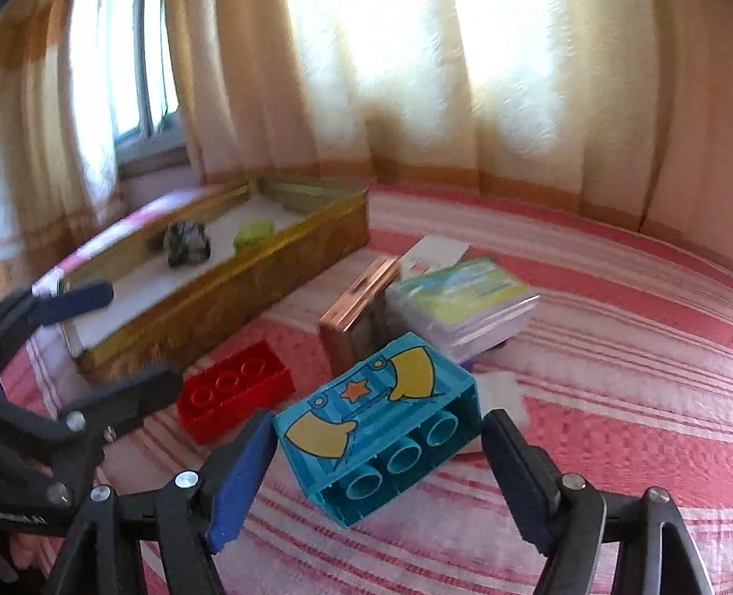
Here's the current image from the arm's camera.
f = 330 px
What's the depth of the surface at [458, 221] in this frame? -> It's roughly 366mm from the lens.
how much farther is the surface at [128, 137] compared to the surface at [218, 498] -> 727mm, approximately.
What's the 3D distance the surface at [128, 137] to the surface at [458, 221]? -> roughly 1099mm
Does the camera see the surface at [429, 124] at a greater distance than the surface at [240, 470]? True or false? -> True
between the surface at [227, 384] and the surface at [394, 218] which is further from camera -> My answer is the surface at [394, 218].
